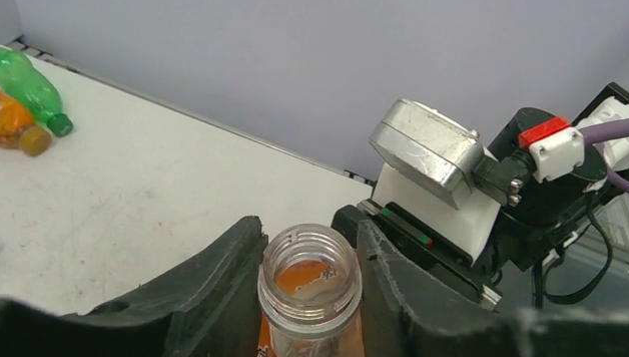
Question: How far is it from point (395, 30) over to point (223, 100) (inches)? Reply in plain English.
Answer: From point (395, 30) to point (223, 100) it is 13.2 inches.

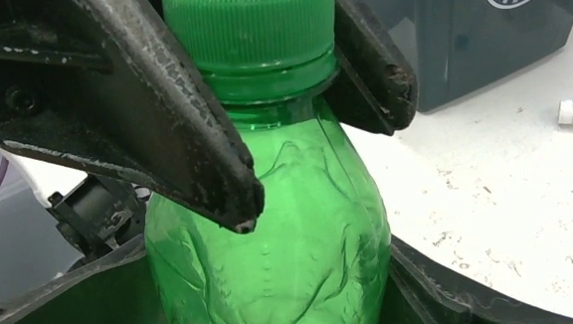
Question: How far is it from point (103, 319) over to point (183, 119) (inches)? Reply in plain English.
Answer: From point (103, 319) to point (183, 119) it is 1.9 inches.

